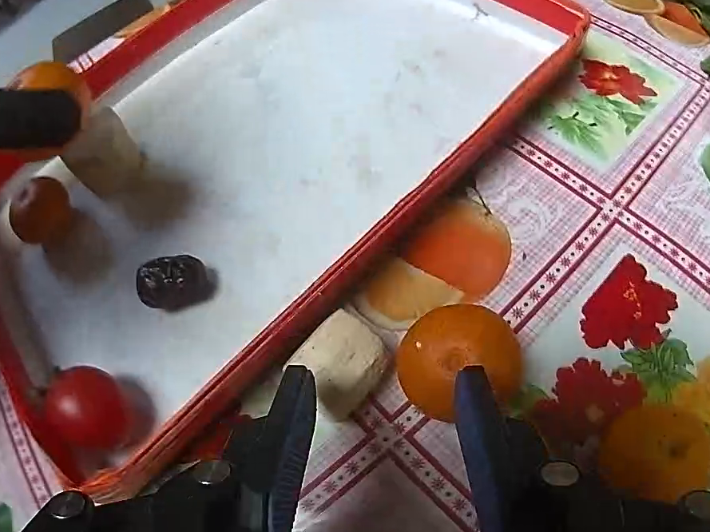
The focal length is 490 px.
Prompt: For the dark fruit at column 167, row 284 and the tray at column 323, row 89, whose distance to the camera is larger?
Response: tray

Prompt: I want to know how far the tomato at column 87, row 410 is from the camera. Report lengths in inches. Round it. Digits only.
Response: 5

